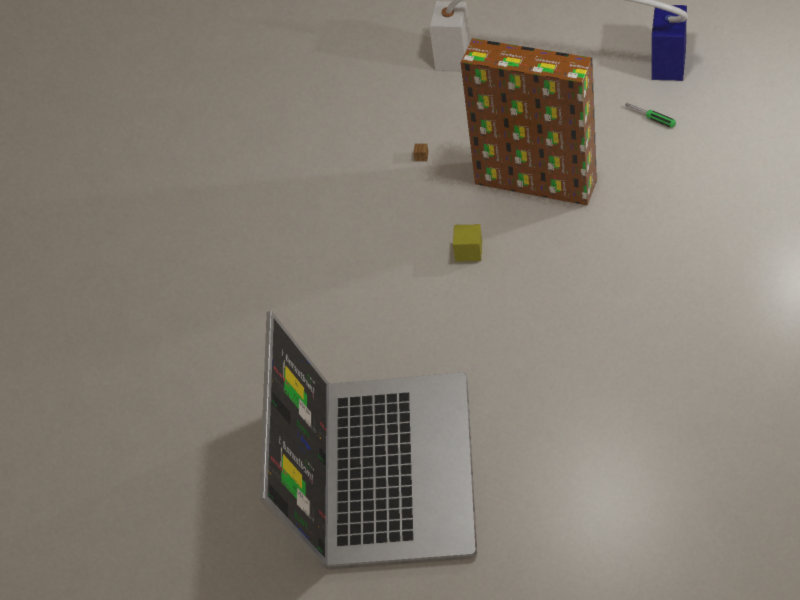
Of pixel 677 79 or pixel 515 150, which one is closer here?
pixel 515 150

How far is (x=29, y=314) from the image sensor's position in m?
2.79

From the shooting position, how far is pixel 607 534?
239.8 centimetres

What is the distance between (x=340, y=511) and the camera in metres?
2.46

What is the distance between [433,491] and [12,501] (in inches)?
25.47

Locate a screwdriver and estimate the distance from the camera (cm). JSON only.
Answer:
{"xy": [655, 116], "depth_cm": 288.6}

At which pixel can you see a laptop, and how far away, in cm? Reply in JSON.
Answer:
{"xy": [366, 462], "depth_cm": 250.8}

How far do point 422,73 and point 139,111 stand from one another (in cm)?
52.2

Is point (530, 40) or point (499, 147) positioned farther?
point (530, 40)

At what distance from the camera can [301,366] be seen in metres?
2.52

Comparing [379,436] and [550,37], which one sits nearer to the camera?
[379,436]

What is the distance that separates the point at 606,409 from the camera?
2534 millimetres

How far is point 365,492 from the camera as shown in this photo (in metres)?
2.48

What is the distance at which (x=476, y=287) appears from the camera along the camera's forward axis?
2713mm

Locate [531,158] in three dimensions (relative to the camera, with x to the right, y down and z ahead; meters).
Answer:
(0.216, -0.232, 2.753)

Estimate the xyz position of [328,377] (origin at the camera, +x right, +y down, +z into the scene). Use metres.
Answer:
(-0.112, 0.122, 2.633)

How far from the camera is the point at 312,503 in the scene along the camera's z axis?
7.924 feet

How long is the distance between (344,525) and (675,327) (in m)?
0.61

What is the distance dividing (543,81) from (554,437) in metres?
0.55
